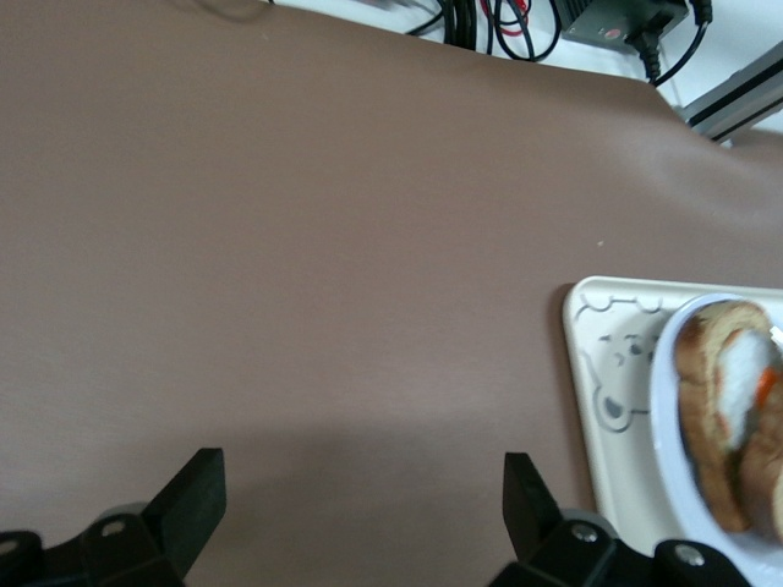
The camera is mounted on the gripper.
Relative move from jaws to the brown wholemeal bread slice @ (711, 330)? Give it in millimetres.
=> 230 mm to the right, 26 mm up and 166 mm forward
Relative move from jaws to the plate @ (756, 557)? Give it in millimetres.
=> 266 mm to the right, 135 mm down and 159 mm forward
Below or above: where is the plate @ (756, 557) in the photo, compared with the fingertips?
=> below
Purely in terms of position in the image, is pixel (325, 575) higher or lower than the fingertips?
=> lower
